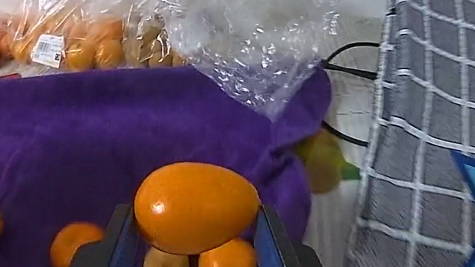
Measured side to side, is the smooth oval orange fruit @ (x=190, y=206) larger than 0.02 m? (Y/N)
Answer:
Y
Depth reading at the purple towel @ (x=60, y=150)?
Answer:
The camera is 0.296 m from the purple towel @ (x=60, y=150).
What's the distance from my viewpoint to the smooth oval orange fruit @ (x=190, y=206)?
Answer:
Around 0.109 m.
